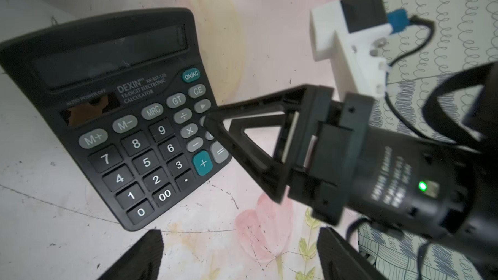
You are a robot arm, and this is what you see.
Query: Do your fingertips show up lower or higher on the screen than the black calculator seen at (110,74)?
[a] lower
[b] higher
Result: a
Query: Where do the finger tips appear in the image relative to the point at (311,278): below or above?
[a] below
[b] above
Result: b
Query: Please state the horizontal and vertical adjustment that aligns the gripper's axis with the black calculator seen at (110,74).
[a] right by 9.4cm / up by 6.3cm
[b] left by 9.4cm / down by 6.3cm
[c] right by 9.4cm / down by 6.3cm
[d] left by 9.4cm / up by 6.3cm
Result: d
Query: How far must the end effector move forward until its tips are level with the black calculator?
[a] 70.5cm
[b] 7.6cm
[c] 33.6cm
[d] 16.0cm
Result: b
